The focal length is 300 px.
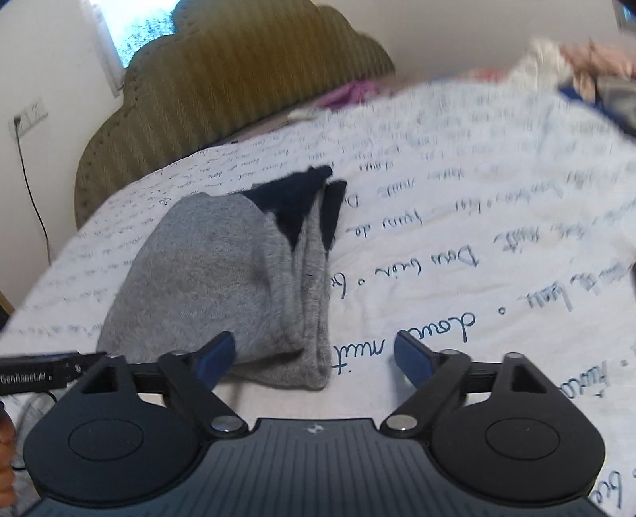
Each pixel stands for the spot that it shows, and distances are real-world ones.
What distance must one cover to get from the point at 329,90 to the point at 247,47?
555 millimetres

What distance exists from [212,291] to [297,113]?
920 mm

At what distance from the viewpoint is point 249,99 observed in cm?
116.7

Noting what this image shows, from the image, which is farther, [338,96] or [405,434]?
[338,96]

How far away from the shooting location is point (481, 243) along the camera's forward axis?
208 mm

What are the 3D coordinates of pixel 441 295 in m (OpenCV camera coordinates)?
(0.083, 0.020, 0.185)

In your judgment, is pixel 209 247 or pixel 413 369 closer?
pixel 413 369

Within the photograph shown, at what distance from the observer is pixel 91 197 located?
2.765ft

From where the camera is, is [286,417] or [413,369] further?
[286,417]

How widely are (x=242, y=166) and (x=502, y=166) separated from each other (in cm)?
45.8

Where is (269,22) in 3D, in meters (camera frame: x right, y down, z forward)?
(-0.224, -1.184, 1.073)

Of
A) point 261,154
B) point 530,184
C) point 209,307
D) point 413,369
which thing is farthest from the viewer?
point 261,154

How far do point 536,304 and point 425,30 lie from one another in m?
2.095

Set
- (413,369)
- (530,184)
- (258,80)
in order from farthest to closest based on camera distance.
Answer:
(258,80)
(530,184)
(413,369)

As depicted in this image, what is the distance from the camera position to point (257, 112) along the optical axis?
122.1cm

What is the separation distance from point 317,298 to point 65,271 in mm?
589

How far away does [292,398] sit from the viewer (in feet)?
0.529

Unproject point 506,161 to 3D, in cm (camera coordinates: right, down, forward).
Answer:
(23.2, -12.7, 29.2)

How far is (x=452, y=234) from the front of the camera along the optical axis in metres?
0.226

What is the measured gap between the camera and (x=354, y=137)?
0.502m

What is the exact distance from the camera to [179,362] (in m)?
0.083

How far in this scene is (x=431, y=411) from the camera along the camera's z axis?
6.0cm

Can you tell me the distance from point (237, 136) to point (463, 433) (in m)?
1.295
